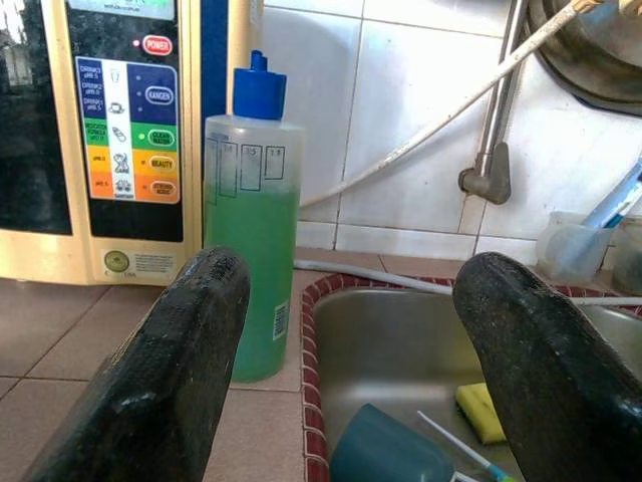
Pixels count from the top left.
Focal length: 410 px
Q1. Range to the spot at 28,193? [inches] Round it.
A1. 12 in

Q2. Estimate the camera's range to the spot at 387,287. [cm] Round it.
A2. 46 cm

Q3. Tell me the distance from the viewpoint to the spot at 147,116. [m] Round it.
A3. 0.29 m

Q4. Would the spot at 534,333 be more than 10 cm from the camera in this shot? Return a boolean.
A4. false

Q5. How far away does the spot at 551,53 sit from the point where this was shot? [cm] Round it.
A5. 45 cm

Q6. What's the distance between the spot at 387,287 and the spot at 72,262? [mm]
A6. 308 mm

